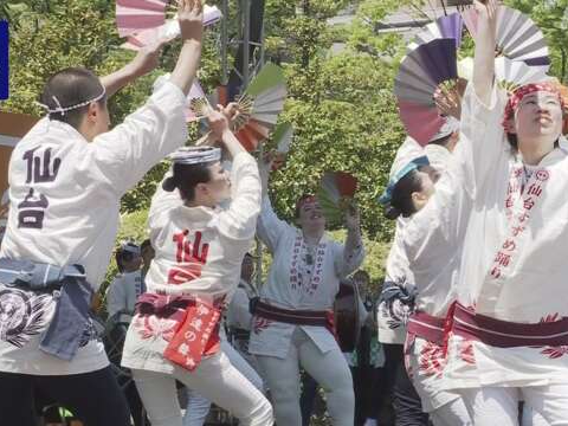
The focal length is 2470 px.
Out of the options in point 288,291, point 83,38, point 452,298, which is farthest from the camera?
point 83,38

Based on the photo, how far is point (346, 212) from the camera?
17478 mm

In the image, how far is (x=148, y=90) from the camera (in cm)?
4761

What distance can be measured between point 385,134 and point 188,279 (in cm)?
3576

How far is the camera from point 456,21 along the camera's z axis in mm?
13735

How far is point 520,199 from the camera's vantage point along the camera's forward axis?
9491mm

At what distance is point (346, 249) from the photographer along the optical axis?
17878 millimetres

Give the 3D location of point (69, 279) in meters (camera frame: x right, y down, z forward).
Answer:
(-0.81, 0.25, 9.33)

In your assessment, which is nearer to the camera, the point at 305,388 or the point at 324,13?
the point at 305,388

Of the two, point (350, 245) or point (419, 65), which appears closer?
point (419, 65)

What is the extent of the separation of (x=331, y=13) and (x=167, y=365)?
44285 mm

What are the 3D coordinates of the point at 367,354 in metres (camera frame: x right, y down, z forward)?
(0.86, 1.47, 25.64)

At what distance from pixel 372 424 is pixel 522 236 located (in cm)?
1499

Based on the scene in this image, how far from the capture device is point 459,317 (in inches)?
385

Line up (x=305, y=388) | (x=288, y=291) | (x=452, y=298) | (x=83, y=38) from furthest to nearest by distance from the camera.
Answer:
(x=83, y=38)
(x=305, y=388)
(x=288, y=291)
(x=452, y=298)

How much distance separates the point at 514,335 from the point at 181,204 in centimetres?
359

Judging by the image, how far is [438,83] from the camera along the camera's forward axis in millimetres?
12892

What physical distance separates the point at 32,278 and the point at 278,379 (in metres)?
8.04

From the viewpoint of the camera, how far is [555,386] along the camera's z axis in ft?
30.3

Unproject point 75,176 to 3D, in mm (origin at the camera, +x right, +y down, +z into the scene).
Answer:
(-788, -136, 9322)

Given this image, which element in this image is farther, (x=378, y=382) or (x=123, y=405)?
(x=378, y=382)

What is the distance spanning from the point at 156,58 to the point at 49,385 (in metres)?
1.59

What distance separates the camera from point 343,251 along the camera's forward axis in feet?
59.5
